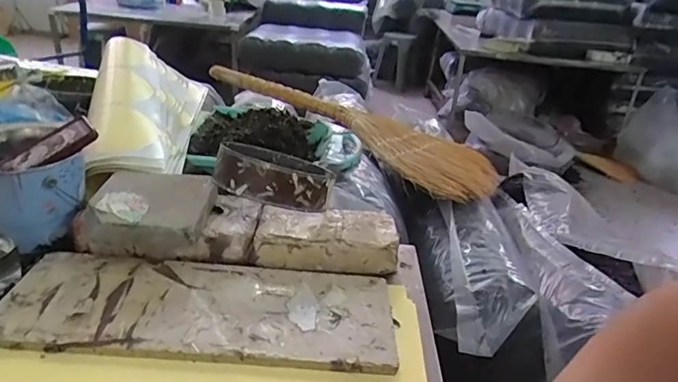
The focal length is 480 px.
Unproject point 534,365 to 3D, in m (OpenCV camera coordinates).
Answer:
(0.277, 0.247, 0.681)

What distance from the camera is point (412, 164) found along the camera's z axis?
921 millimetres

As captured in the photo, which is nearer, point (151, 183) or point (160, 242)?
point (160, 242)

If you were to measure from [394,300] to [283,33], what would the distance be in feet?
8.01

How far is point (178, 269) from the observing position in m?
0.63

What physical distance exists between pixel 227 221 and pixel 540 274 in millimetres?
487

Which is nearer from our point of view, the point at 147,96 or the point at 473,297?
the point at 473,297

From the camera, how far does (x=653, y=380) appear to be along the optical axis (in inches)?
13.76

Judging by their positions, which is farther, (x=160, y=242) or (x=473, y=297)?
(x=473, y=297)

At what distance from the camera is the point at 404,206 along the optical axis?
89.9cm

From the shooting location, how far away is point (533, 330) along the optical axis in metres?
0.68

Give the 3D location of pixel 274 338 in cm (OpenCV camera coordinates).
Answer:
(-7.3, 16.5, 53.8)

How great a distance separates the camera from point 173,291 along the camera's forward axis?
1.928 ft

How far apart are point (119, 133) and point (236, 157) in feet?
1.02

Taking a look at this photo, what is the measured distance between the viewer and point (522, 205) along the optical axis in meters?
0.97

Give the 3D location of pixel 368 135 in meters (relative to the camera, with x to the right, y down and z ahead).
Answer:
(0.062, -0.118, 1.017)

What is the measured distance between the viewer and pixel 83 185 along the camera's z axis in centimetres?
66.5

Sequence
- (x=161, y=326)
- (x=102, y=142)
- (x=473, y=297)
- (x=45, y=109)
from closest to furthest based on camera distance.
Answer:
(x=161, y=326) → (x=473, y=297) → (x=102, y=142) → (x=45, y=109)

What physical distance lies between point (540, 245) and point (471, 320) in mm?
222

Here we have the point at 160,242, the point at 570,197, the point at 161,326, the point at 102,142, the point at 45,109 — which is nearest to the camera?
the point at 161,326

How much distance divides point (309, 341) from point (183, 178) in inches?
12.59

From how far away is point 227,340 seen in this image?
52.2 cm

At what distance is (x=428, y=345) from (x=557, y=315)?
8.11 inches
